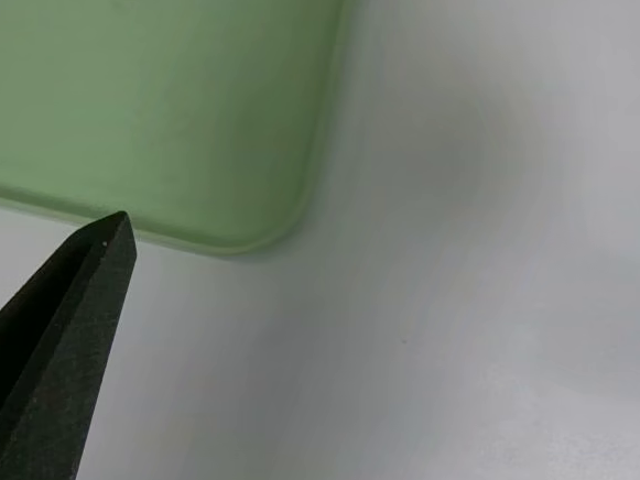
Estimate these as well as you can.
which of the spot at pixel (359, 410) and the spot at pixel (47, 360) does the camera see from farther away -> The spot at pixel (359, 410).
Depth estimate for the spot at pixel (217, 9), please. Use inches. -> 11.8 in.
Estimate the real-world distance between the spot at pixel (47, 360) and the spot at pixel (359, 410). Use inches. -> 8.4 in.
